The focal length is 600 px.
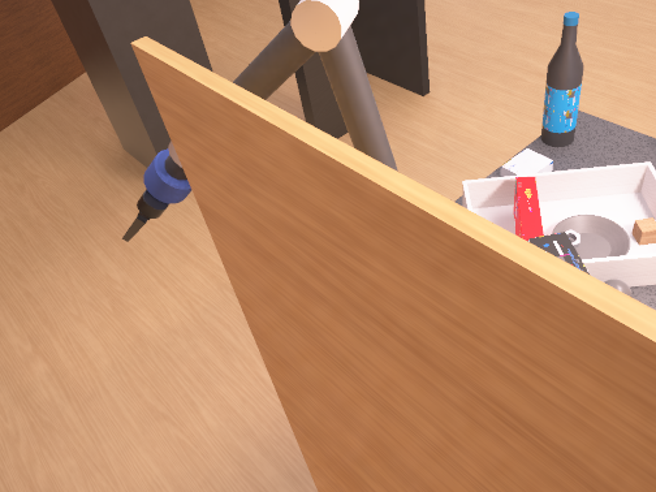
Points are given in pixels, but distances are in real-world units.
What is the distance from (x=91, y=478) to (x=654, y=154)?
6.092ft

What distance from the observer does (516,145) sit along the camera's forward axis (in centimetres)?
280.8

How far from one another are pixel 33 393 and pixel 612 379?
2.28 meters

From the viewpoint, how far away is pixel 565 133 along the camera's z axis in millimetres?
1349

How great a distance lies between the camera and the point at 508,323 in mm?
419

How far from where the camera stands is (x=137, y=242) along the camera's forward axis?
9.027 ft

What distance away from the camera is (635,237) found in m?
1.13

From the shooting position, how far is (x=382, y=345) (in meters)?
0.63

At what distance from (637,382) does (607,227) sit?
88.7cm

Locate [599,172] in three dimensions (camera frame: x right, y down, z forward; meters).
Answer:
(0.554, -0.150, 1.189)

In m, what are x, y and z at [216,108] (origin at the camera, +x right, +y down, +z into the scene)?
(-0.111, -0.139, 0.619)

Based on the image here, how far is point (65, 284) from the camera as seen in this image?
2631 mm

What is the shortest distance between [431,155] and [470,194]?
1.66 m

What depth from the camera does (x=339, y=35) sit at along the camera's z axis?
0.65 m

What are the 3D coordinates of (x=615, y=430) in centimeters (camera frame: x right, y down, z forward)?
(19.2, 12.3, 38.9)

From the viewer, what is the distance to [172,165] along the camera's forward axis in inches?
36.20
